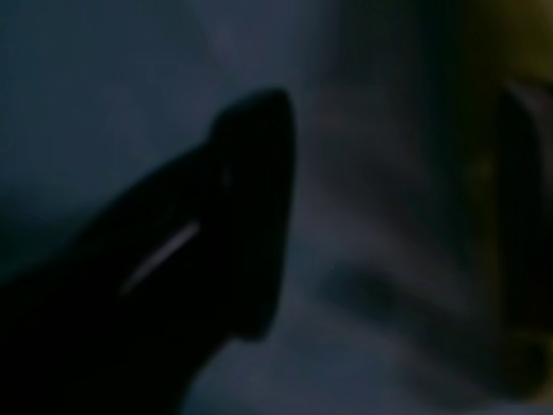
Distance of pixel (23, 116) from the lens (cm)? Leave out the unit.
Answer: 17.6
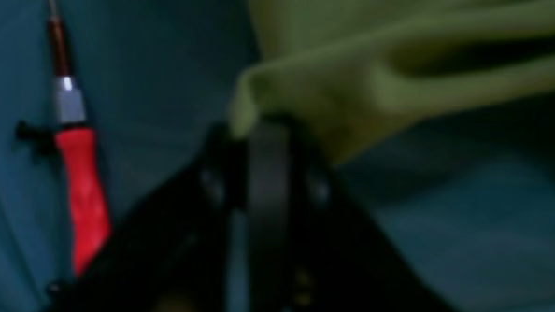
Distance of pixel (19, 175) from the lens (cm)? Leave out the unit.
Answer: 22.8
